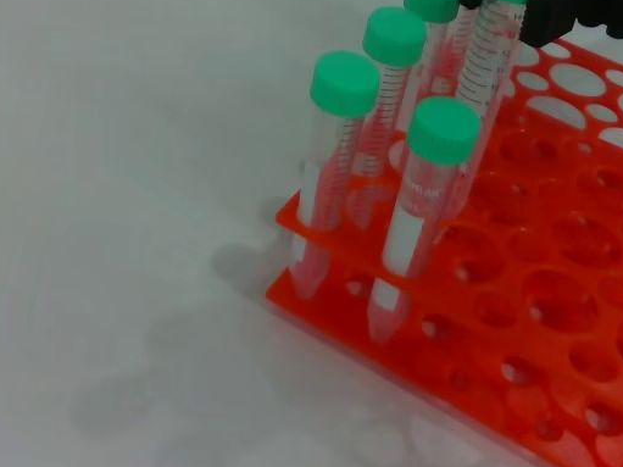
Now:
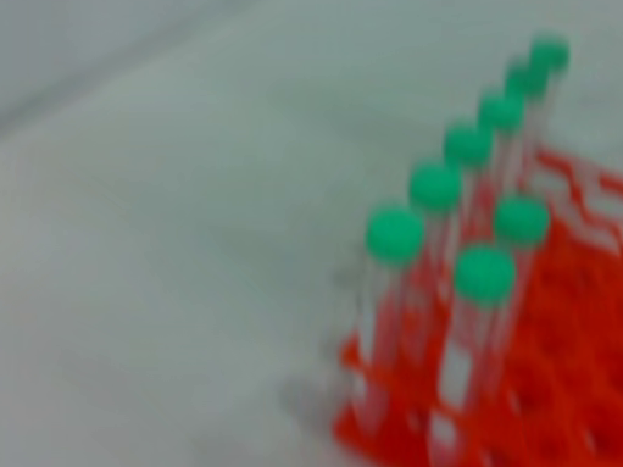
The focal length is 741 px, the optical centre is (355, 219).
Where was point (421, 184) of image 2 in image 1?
[377, 26]
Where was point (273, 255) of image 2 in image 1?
[210, 112]
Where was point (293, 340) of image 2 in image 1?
[229, 203]
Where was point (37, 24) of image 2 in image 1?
out of view
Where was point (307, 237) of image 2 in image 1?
[248, 94]
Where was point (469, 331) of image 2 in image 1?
[422, 191]
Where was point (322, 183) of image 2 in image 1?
[266, 38]
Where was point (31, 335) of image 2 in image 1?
out of view
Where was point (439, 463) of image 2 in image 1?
[380, 331]
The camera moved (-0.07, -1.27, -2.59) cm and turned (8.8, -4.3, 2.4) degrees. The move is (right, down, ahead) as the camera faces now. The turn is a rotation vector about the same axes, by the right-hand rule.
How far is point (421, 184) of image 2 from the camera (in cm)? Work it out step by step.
Match in image 1: (377, 26)
Lens distortion: small
With the camera's turn undone = (377, 26) rotated by (-8.8, 4.3, -2.4) degrees = (426, 141)
Disparity in y = 141 - 184 = -43 px
Pixels from centre = 141 - 219 = -78 px
Depth = (focal length · move down - pixels from centre · move ahead) / disparity = (741 · (-1.27) - (-78) · (-2.59)) / (-43) = (-941.07 - 202.02) / (-43) = -1143.09 / (-43) = 26.6 cm
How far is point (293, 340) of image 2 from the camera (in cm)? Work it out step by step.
Match in image 1: (229, 203)
Lens distortion: small
With the camera's turn undone = (229, 203) rotated by (-8.8, 4.3, -2.4) degrees = (287, 321)
Disparity in y = 321 - 340 = -19 px
Pixels from centre = 321 - 219 = 102 px
Depth = (focal length · move down - pixels from centre · move ahead) / disparity = (741 · (-1.27) - 102 · (-2.59)) / (-19) = (-941.07 - (-264.18)) / (-19) = -676.89 / (-19) = 35.6 cm
